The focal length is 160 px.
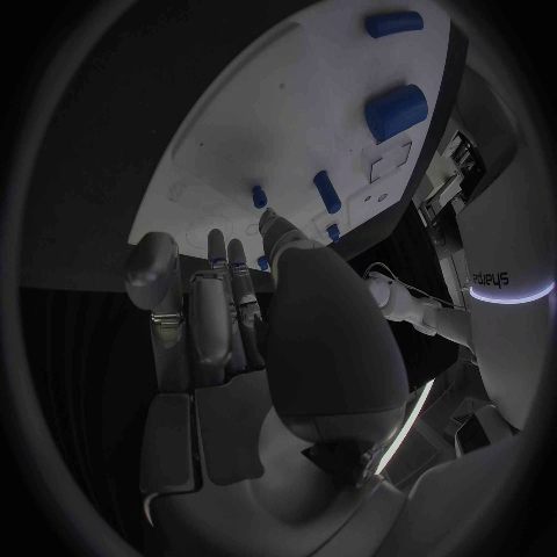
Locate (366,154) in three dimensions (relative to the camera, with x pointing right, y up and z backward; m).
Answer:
(0.110, 0.118, -0.146)

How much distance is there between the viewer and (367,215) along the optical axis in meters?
0.312

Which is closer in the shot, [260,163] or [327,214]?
[260,163]

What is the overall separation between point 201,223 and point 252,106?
0.120 metres

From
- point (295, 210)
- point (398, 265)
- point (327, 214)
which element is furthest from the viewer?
point (398, 265)

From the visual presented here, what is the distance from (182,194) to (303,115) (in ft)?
0.383

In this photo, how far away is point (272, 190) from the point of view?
150 millimetres

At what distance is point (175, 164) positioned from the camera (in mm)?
87

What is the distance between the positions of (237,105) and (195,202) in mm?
90

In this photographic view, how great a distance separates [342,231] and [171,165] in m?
0.346

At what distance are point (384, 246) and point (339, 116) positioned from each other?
4.161 ft

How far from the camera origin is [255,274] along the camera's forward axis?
0.391m

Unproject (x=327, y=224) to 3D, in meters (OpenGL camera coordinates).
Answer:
(0.102, 0.081, -0.280)

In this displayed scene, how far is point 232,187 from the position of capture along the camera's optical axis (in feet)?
0.420

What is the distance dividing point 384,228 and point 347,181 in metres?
0.389

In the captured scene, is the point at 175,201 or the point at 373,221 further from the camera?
the point at 373,221

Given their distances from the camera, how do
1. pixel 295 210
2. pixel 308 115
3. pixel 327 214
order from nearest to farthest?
pixel 308 115 → pixel 295 210 → pixel 327 214

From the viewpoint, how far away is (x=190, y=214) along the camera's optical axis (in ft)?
0.485

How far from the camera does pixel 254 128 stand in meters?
0.090

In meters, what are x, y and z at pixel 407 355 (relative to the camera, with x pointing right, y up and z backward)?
(1.120, -0.520, -0.965)

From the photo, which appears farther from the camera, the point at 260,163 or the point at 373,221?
the point at 373,221

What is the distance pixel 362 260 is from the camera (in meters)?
1.115

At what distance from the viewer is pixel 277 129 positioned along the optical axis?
9.6cm
